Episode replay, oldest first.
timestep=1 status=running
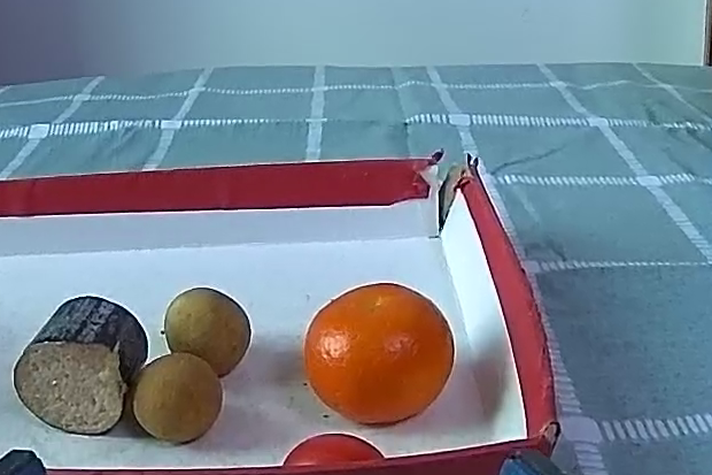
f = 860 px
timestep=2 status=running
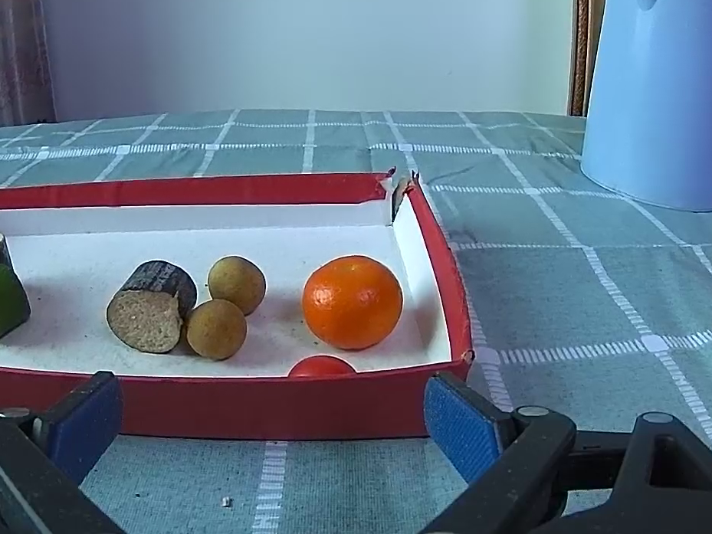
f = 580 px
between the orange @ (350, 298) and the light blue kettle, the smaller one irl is the orange.
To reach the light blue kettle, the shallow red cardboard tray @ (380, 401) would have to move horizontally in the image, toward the right.
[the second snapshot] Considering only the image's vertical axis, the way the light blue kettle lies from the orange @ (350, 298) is up.
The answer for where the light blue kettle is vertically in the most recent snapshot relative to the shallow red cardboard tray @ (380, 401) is up.
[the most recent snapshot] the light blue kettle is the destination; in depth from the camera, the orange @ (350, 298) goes farther
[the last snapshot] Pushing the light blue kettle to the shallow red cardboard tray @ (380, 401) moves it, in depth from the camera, closer
